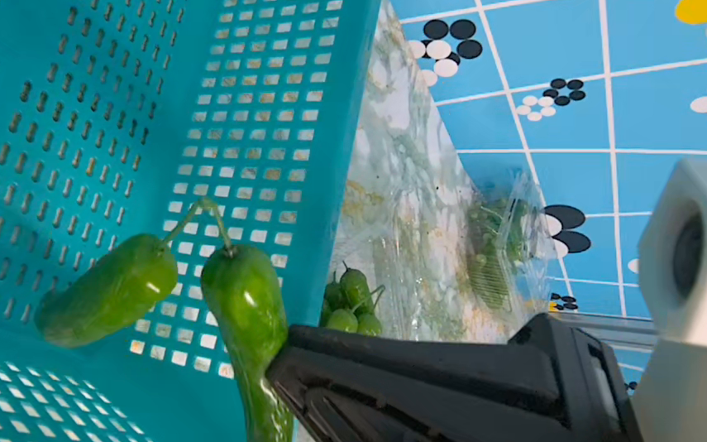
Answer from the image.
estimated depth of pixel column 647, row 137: 689 millimeters
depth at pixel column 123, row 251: 201 millimeters
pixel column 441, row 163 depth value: 733 millimeters
